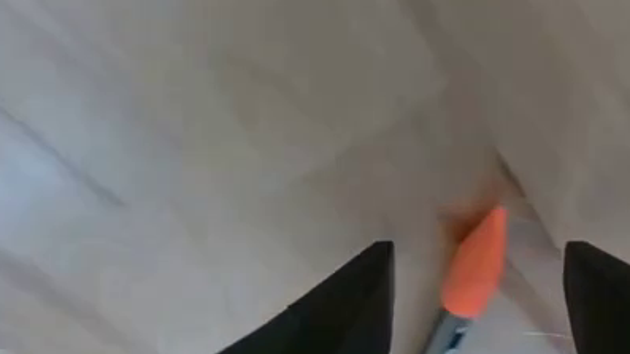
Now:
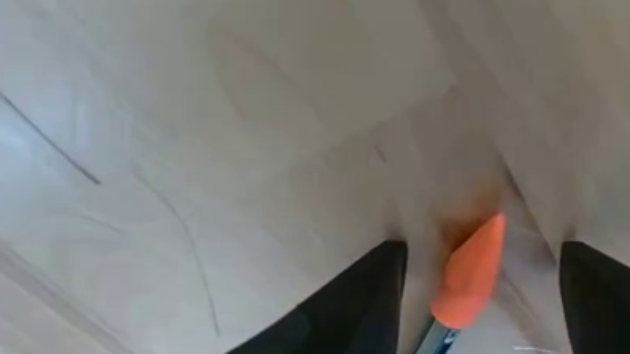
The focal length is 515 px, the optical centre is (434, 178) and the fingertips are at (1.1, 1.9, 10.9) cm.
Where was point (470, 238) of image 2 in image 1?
[474, 230]
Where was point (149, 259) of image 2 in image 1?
[165, 269]
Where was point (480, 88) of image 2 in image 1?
[471, 90]
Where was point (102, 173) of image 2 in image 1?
[118, 192]
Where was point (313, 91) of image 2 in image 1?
[317, 104]
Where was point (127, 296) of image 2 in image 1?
[143, 304]
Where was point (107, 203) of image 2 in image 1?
[123, 220]
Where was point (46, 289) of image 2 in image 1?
[66, 303]
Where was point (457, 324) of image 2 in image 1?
[468, 314]
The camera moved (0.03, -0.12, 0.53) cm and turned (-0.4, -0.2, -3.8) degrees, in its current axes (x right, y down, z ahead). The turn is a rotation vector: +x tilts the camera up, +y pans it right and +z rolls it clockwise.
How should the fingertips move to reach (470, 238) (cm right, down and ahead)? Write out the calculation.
Match in image 1: (474, 230)
Lens distortion: small
Corrected for the turn = (474, 230) rotated by (0.4, 0.2, 3.8) degrees = (472, 229)
Parallax in y = 229 - 238 = -9 px, too small to triangulate
Depth by eye ~ 10.7 cm
Right of the camera = (x - centre x) * depth / focal length = (470 - 434) * 10.7 / 515 = 0.7 cm
Down from the camera = (y - centre y) * depth / focal length = (238 - 178) * 10.7 / 515 = 1.2 cm
From the fingertips = (right, down, depth) - fingertips = (0.7, 1.2, 10.7) - (1.1, 1.9, 10.9) = (-0.4, -0.7, -0.2) cm
Between the fingers? yes
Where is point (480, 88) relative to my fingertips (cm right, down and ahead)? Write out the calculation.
Match in image 1: (471, 90)
Lens distortion: small
Corrected for the turn = (471, 90) rotated by (0.4, 0.2, 3.8) degrees = (479, 89)
Parallax in x = 479 - 480 = -1 px, too small to triangulate
Depth by eye ~ 9.0 cm
Right of the camera = (x - centre x) * depth / focal length = (480 - 434) * 9.0 / 515 = 0.8 cm
Down from the camera = (y - centre y) * depth / focal length = (88 - 178) * 9.0 / 515 = -1.6 cm
From the fingertips = (right, down, depth) - fingertips = (0.8, -1.6, 9.0) - (1.1, 1.9, 10.9) = (-0.3, -3.5, -1.9) cm
Between the fingers? no
